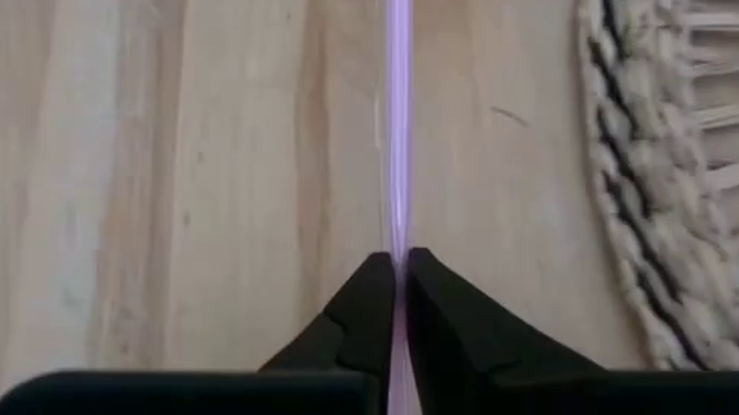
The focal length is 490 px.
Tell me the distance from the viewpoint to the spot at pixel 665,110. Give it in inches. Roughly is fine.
Its depth is about 6 in.

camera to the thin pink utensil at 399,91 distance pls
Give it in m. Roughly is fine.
It's 0.15 m away.

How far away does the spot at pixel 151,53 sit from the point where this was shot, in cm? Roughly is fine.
About 16 cm.

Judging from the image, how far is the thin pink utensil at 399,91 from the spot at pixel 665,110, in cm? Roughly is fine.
Straight line: 8 cm.

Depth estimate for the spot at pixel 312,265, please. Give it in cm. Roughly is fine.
14 cm from the camera.

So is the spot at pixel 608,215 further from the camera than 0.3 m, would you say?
no

